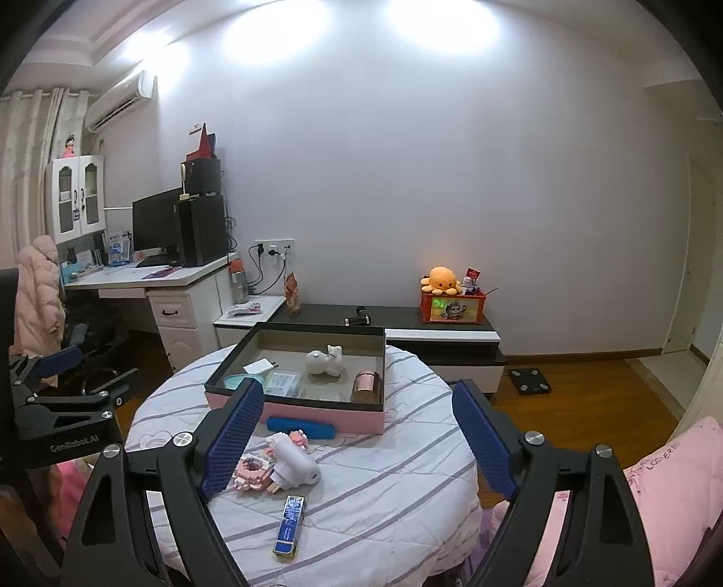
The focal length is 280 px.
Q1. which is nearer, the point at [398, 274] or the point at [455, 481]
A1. The point at [455, 481]

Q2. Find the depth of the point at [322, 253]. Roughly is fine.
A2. Approximately 1539 millimetres

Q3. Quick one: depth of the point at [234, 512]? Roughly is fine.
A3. Approximately 236 millimetres

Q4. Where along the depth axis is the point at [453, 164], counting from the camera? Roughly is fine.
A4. Approximately 1281 millimetres

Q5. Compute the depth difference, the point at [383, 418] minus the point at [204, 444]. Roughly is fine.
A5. Approximately 288 millimetres

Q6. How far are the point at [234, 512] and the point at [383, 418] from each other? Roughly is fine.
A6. Approximately 233 millimetres

